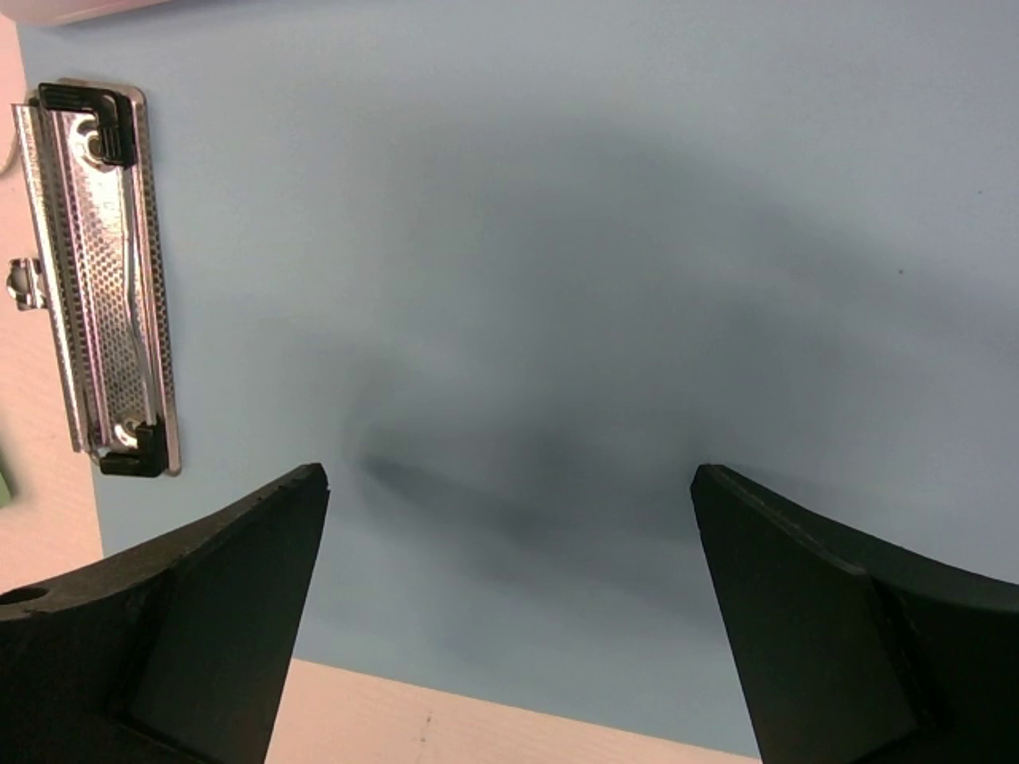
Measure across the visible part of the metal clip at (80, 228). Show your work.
Physical size ~ 9.7 cm
Endpoints: (65, 81), (105, 474)
Size in the image = sqrt((105 - 65)**2 + (474 - 81)**2) = 395 px
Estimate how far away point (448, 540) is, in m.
0.169
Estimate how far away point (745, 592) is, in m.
0.119
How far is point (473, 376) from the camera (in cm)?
15.2
